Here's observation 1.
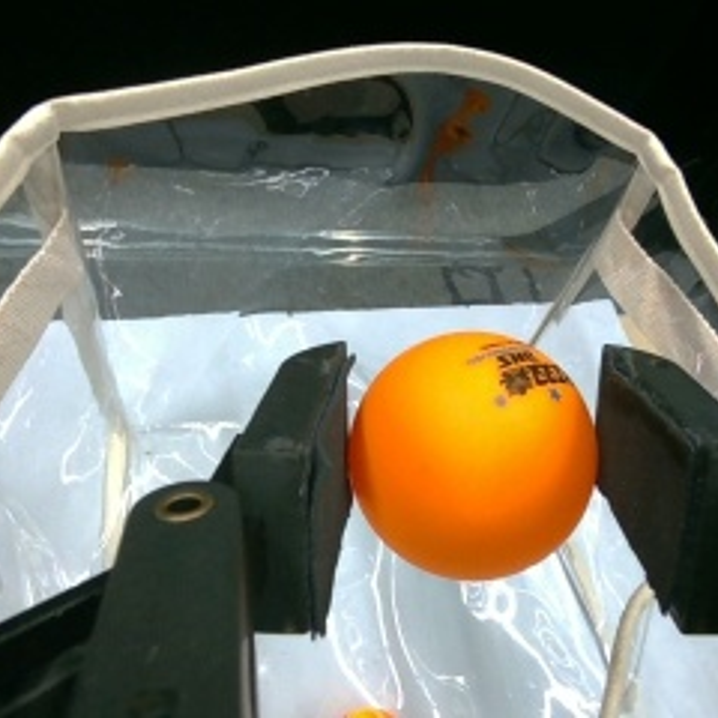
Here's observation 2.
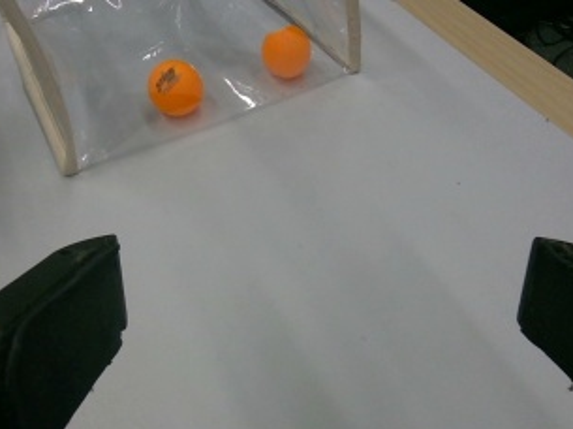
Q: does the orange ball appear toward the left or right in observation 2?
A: left
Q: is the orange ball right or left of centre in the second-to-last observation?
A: right
